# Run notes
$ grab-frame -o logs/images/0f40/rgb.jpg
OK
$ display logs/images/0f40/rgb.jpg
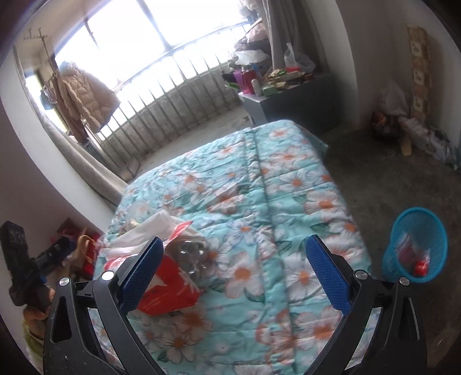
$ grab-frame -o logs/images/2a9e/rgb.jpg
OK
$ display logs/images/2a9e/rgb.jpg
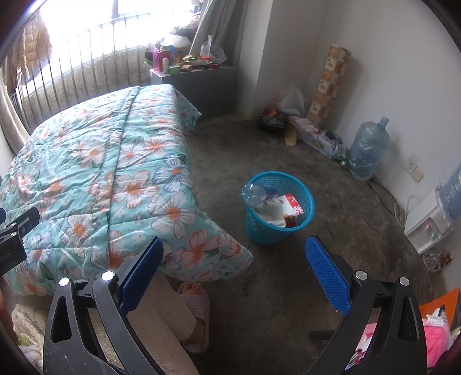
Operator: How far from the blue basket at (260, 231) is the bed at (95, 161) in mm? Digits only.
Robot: 533
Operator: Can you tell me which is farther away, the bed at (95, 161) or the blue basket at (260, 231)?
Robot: blue basket
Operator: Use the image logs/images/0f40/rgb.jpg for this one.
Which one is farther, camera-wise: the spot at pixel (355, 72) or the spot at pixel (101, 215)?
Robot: spot at pixel (101, 215)
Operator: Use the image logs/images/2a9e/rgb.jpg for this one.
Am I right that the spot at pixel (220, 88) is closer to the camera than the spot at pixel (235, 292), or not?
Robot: no
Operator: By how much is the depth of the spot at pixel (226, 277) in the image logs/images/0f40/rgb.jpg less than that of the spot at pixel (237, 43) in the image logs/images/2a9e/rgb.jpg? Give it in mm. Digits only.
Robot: 849
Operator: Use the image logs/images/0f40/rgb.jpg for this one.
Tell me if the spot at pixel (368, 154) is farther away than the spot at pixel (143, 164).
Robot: no
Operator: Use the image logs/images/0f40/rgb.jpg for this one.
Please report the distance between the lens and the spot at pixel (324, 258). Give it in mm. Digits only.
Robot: 81
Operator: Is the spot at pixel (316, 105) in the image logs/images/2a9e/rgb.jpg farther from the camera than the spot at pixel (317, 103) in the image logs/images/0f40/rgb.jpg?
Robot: yes
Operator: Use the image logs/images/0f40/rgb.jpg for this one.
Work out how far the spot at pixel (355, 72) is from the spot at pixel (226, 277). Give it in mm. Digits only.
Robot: 1224
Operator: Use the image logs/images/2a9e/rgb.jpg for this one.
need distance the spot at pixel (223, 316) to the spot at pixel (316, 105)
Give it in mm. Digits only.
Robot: 1458
